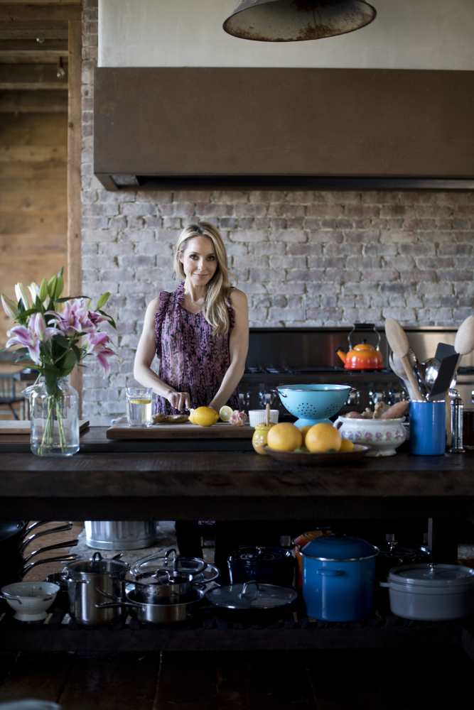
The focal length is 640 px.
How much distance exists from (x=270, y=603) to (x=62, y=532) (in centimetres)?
204

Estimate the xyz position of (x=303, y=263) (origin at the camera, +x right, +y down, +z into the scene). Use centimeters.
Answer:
(43, -59, 416)

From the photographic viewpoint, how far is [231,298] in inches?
105

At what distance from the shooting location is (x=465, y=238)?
420 centimetres

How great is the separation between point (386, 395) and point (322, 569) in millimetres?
2021

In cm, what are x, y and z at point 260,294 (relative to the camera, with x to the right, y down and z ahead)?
(15, -39, 416)

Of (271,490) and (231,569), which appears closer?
(271,490)

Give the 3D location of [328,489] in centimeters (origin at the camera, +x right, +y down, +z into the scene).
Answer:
(21, 30, 146)

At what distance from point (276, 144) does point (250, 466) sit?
8.43 feet

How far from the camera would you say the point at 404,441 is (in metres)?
1.89

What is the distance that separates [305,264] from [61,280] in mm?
2666

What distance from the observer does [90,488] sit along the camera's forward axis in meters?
1.48

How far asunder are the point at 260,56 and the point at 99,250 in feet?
4.95

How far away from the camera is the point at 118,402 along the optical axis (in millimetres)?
4117

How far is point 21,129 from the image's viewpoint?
6539mm

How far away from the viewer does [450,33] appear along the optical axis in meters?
3.74

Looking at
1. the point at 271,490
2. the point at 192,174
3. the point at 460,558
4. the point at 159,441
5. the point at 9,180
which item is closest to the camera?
the point at 271,490

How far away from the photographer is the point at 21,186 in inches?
257

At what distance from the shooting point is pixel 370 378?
361 centimetres

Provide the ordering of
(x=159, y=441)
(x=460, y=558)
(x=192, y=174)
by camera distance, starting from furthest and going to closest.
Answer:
(x=192, y=174) > (x=460, y=558) > (x=159, y=441)

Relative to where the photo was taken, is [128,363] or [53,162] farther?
[53,162]

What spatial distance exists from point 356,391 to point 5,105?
4949mm
